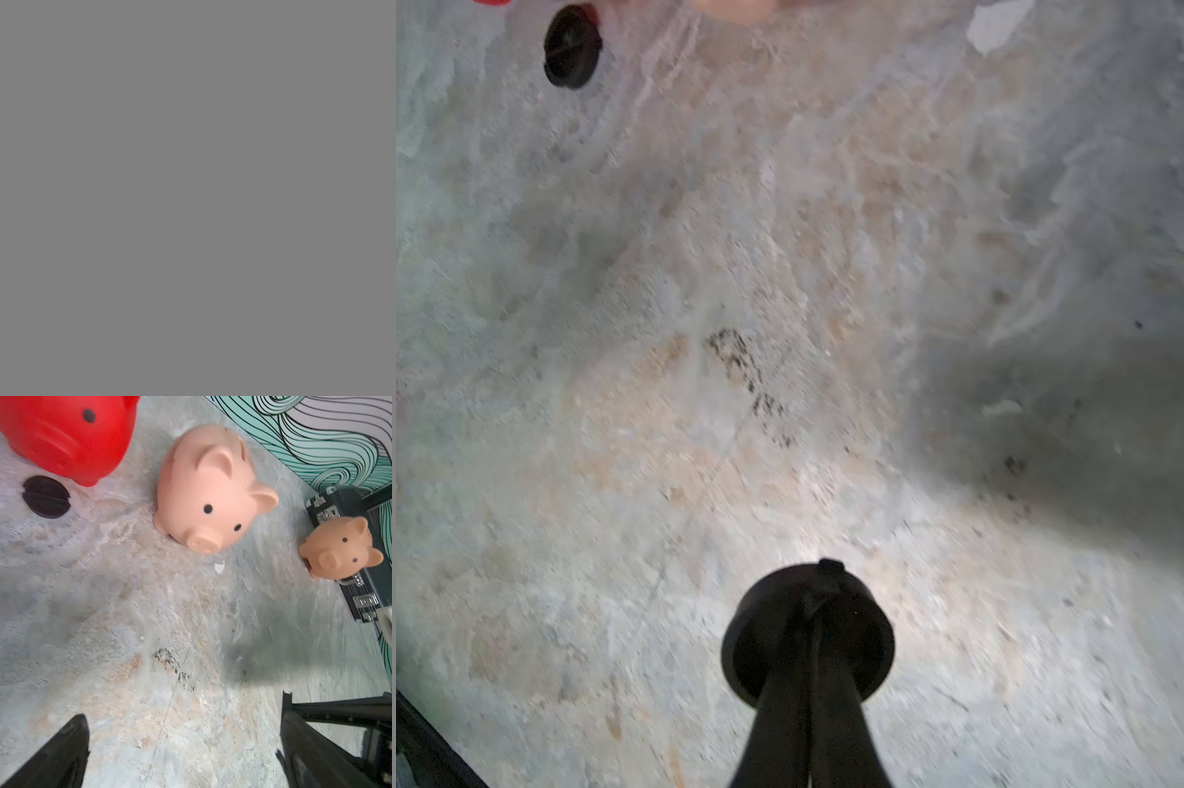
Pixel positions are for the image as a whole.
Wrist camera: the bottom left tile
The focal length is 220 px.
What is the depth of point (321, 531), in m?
0.405
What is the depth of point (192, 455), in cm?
19.1
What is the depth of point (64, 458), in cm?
15.3
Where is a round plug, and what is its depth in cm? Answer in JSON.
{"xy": [46, 496], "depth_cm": 19.0}
